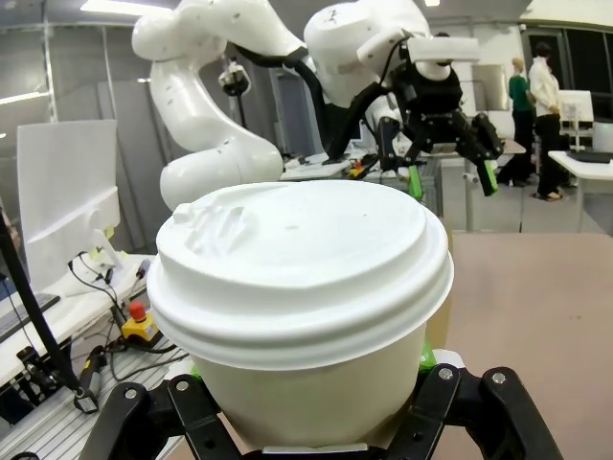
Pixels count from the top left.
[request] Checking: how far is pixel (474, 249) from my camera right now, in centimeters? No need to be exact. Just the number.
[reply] 63
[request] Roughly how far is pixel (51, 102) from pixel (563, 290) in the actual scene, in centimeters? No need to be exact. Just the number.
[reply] 361
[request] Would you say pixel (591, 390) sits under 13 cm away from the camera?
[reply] no
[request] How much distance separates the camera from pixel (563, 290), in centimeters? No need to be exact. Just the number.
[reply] 43
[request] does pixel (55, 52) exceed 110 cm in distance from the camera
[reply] yes
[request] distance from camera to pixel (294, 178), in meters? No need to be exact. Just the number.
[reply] 2.15
